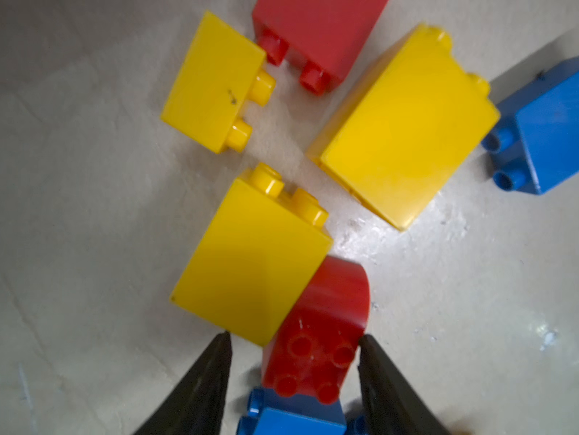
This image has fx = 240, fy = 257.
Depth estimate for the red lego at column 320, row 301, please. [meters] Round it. 0.09 m
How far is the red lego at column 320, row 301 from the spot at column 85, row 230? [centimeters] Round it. 9 cm
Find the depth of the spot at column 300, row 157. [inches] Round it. 4 in
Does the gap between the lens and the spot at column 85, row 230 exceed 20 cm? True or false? False
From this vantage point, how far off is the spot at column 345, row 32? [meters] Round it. 0.07 m
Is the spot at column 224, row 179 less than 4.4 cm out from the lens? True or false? False
